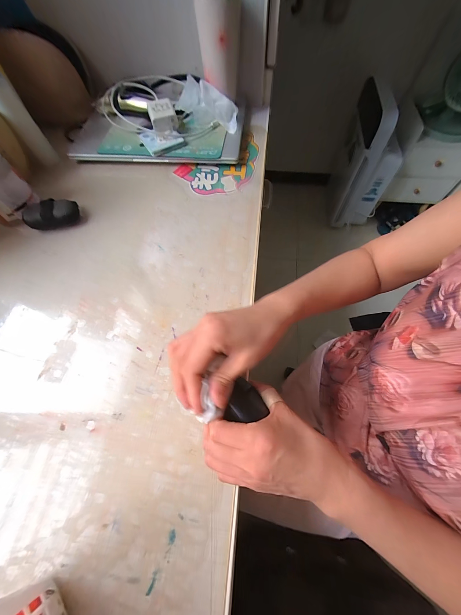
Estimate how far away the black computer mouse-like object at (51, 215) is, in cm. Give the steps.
Endpoints: (21, 219), (79, 210)
True size ≈ 10.3 cm
Size in the image = √((79 − 21)² + (219 − 210)²) = 59 px
Focal length ≈ 230 px
Depth = focal length × true size / size in the image = 230 × 10.3 / 59 = 40.2 cm
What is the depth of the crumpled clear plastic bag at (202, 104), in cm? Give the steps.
Endpoints: (182, 90), (237, 125)
True size ≈ 13.7 cm
Size in the image = √((237 − 182)² + (125 − 90)²) = 65 px
Depth = focal length × true size / size in the image = 230 × 13.7 / 65 = 48.5 cm
